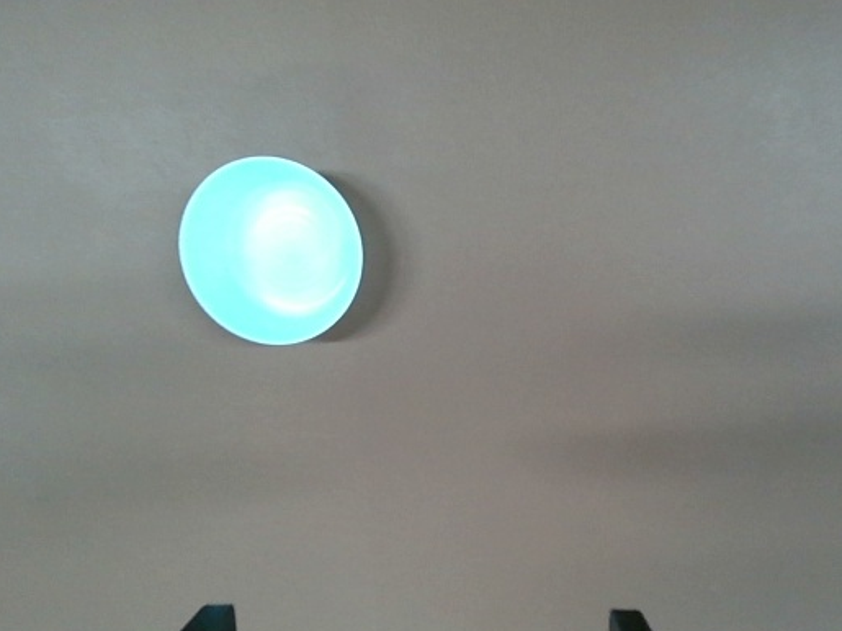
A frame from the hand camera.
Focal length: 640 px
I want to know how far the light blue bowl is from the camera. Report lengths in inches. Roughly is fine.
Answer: I'd say 17 in.
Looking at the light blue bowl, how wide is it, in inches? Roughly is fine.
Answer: 5 in
